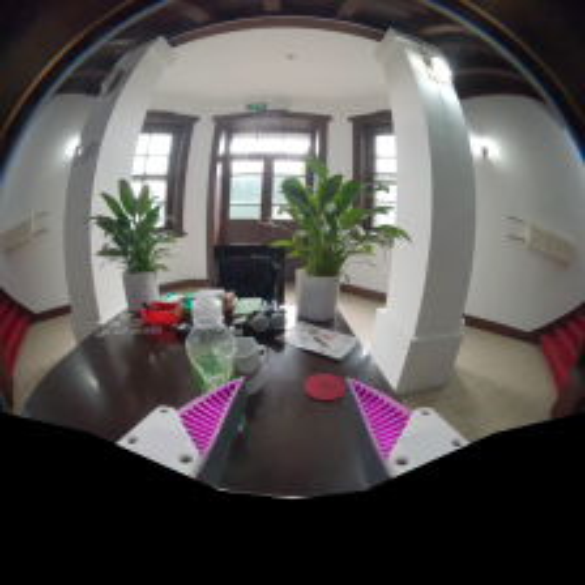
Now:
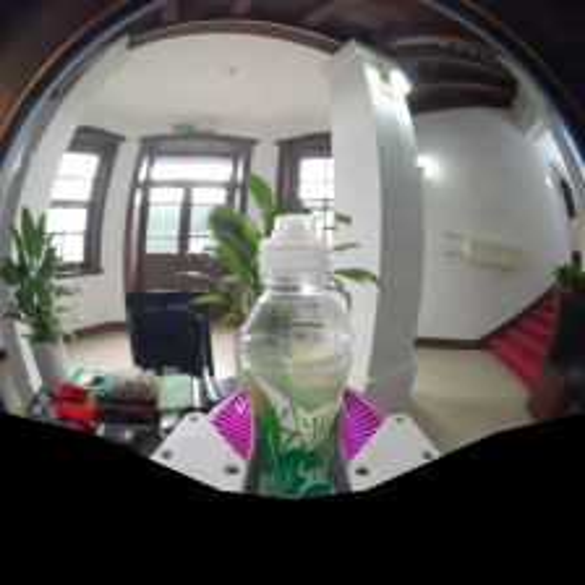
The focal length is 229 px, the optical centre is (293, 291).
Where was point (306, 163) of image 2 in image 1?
[380, 138]
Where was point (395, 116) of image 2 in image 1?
[443, 99]
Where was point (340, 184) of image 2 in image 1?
[400, 160]
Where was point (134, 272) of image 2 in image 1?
[218, 236]
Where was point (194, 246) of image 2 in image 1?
[277, 213]
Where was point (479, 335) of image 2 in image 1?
[532, 328]
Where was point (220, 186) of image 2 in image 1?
[299, 159]
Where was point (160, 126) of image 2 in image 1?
[233, 106]
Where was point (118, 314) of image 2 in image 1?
[200, 273]
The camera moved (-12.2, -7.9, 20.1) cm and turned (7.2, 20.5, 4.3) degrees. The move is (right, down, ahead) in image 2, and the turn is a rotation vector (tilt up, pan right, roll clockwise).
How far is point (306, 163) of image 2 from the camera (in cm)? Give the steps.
Same point in image 1: (380, 138)
Lens distortion: too large to triangulate
Estimated depth ≈ 331.9 cm
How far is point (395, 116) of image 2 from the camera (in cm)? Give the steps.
Same point in image 1: (443, 99)
Lens distortion: too large to triangulate
Estimated depth ≈ 106.6 cm
